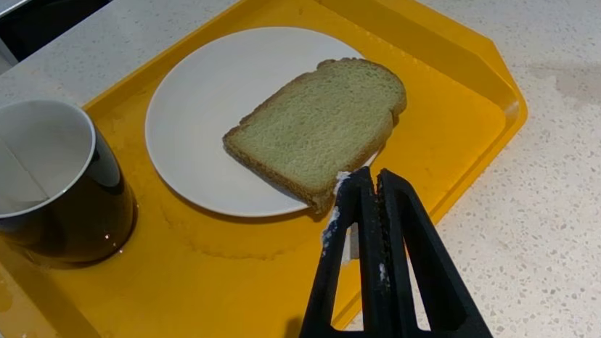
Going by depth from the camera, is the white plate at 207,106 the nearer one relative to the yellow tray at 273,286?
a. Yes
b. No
b
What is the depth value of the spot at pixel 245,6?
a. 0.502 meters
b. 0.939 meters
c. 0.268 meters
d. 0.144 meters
a
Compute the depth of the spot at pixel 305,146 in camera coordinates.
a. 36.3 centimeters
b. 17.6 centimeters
a
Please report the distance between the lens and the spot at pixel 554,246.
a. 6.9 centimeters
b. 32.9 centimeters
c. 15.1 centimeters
b
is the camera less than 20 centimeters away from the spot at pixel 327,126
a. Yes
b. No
b
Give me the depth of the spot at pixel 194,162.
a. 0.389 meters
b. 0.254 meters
a
